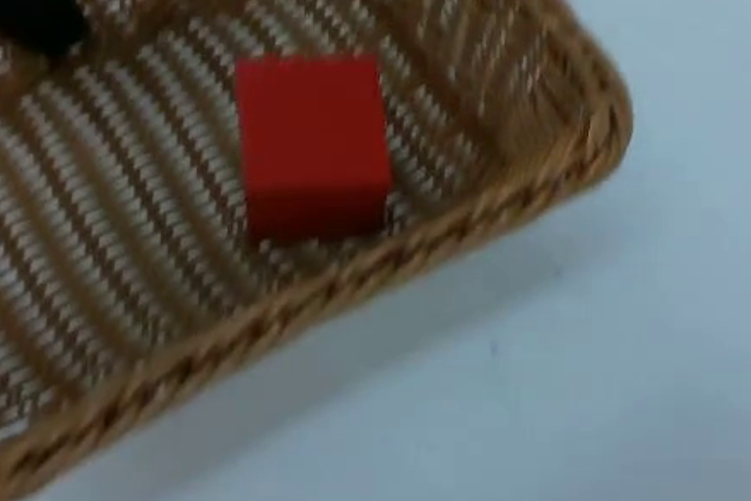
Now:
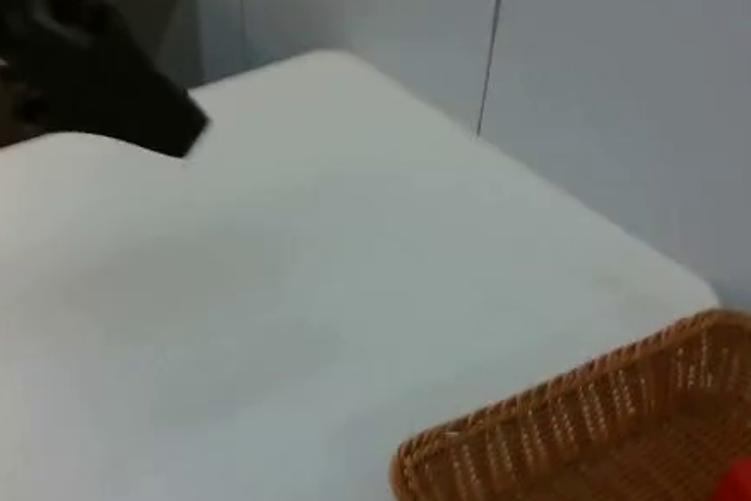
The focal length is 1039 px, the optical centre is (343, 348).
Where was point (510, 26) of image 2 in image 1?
out of view
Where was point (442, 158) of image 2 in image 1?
out of view
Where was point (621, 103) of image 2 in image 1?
out of view
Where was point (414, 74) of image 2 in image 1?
out of view
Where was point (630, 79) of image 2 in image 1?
out of view
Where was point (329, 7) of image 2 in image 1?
out of view
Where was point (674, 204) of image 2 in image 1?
out of view
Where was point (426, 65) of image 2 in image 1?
out of view
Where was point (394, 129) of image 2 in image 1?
out of view
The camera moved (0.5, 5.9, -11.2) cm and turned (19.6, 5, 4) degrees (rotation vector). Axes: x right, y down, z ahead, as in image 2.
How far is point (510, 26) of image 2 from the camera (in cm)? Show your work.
In image 1: out of view, so can't triangulate
Depth by eye: about 91.0 cm
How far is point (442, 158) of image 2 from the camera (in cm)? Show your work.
In image 1: out of view, so can't triangulate
Depth by eye: about 95.7 cm
